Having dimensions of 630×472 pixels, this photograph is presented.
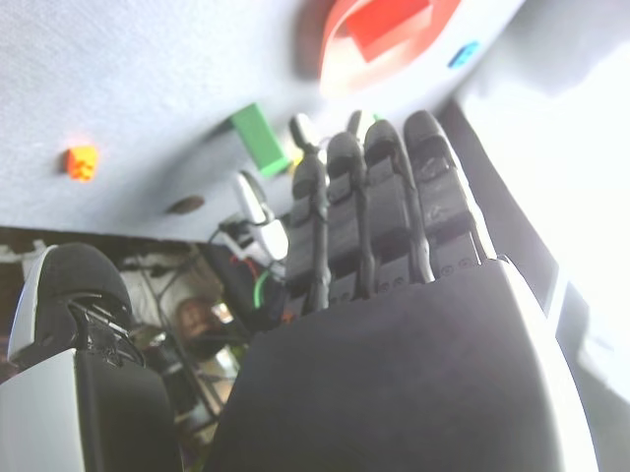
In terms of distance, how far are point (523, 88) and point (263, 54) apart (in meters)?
0.41

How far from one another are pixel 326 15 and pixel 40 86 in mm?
189

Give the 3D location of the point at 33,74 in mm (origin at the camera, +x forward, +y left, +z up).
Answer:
(167, 161, 94)

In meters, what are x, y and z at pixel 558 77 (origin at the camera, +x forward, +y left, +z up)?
(0.420, -0.291, 0.229)

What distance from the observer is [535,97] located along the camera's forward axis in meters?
0.46

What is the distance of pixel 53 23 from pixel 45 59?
0.02m

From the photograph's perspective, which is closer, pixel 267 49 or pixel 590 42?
pixel 267 49

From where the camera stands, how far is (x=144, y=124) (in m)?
0.25

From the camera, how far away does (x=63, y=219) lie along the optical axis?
0.31 meters

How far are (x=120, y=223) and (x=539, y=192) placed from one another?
615 millimetres

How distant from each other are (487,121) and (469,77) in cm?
7.9

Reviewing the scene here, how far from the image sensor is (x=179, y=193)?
0.40 meters

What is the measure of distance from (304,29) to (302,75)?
5.7cm

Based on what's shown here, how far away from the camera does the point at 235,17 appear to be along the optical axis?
0.657 feet

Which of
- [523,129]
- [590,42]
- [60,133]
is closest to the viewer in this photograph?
[60,133]

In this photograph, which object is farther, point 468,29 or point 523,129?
point 523,129

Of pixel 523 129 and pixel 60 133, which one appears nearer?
pixel 60 133

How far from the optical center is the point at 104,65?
185 mm

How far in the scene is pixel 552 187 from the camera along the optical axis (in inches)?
20.12

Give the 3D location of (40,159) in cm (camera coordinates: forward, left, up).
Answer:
(22.6, 21.1, 6.5)

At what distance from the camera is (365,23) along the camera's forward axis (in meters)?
0.25

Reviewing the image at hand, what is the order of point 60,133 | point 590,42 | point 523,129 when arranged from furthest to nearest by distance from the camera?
point 523,129
point 590,42
point 60,133

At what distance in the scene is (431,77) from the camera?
0.46 m
